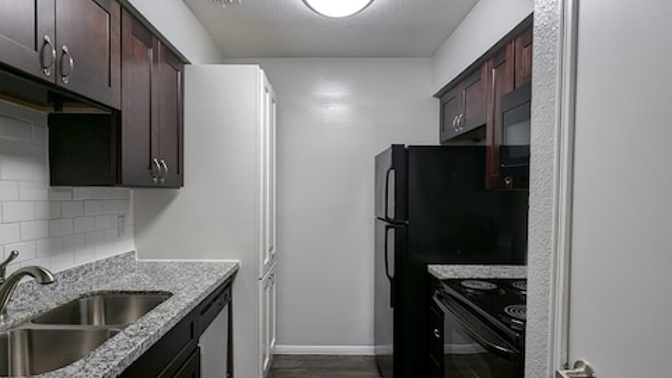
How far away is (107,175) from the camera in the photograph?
5.66 ft

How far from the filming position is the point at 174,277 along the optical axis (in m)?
2.16

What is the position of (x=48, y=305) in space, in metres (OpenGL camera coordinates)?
(-1.14, -0.47, -1.59)

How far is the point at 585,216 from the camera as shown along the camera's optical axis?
886mm

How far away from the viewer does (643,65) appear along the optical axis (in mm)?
742

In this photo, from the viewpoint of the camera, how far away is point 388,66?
3548 mm

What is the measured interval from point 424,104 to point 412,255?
1541 mm

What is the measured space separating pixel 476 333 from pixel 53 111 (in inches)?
76.2

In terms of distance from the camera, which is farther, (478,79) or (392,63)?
(392,63)

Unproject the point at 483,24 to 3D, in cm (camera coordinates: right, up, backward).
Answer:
(86, 96, -247)

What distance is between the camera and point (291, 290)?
11.5 feet

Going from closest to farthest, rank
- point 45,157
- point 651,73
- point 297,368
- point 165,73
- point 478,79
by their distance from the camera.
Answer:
point 651,73
point 45,157
point 165,73
point 478,79
point 297,368

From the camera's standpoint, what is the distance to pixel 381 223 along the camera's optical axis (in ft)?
9.99

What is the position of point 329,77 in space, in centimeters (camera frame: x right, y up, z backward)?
(-6, 94, -353)

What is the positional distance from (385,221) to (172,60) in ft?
5.49

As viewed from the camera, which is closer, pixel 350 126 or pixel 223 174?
pixel 223 174

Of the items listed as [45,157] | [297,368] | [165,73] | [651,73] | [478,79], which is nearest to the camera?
[651,73]

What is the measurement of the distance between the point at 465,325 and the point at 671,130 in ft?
4.06

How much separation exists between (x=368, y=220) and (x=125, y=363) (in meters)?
2.58

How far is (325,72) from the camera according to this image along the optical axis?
353 cm

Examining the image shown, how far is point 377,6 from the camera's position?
2.59m

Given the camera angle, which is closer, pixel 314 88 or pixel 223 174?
pixel 223 174
